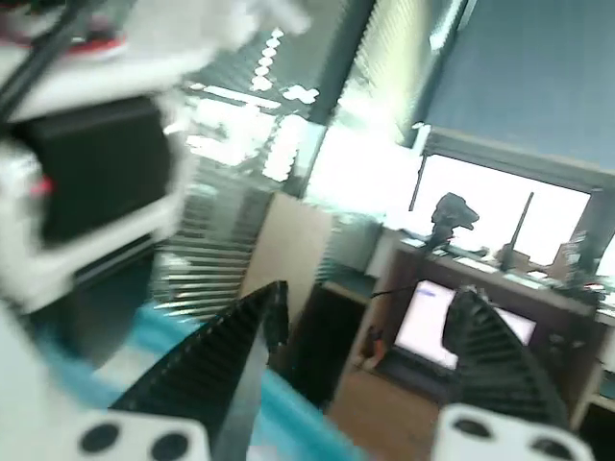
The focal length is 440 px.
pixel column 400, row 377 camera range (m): 1.08
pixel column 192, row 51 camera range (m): 0.11
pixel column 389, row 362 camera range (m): 1.17
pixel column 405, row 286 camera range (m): 1.21
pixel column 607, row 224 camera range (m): 1.78
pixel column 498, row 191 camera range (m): 1.96
